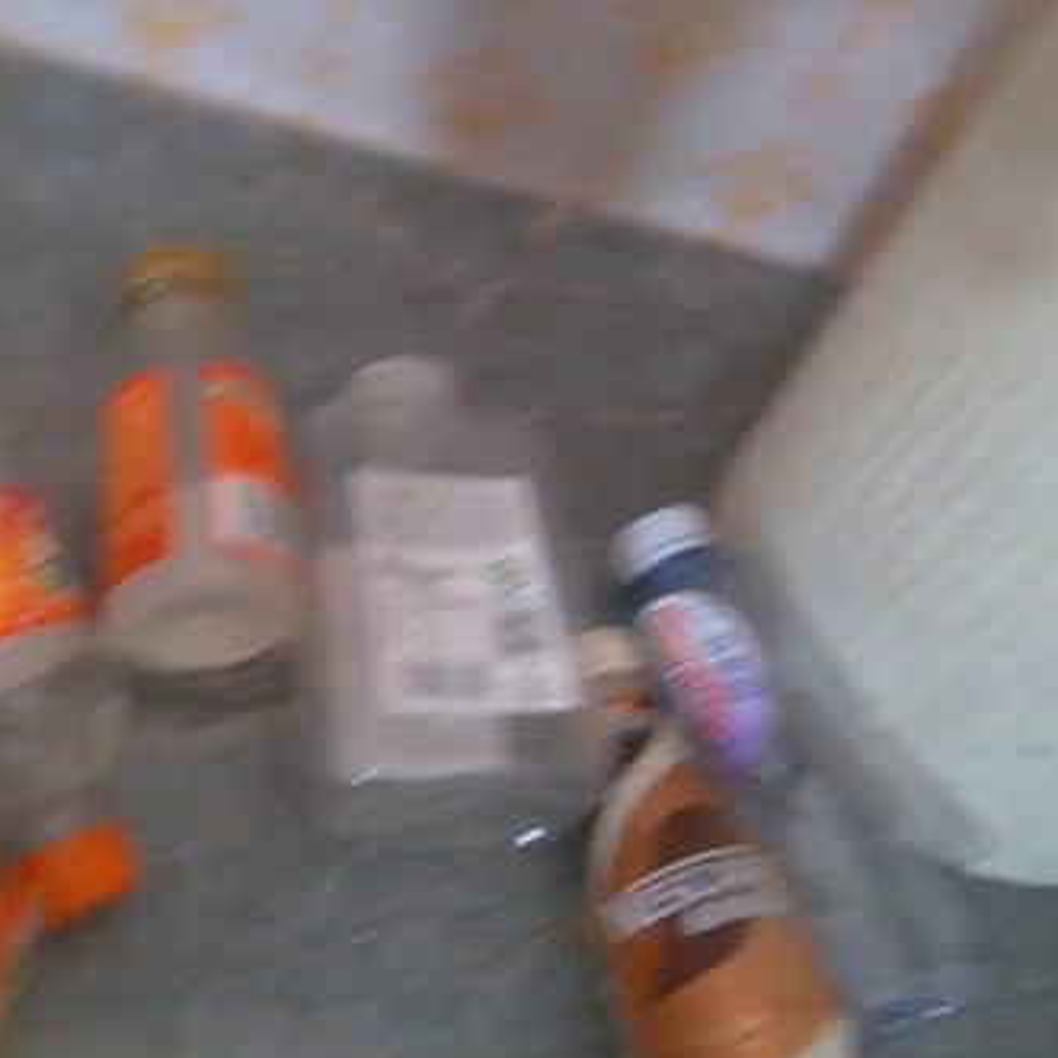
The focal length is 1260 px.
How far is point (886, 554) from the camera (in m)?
0.393
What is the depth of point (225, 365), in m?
0.397
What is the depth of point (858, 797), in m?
0.417
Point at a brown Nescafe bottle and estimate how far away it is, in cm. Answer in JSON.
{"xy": [743, 1040], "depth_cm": 32.2}
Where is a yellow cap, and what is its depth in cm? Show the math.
Position in the image: (174, 266)
Endpoints: (123, 281), (228, 267)
Size in the image = √((228 − 123)² + (281 − 267)²) = 106 px
True size ≈ 3.7 cm
Distance from the camera = focal length × true size ÷ size in the image = 1260 × 3.7 ÷ 106 = 44.0 cm
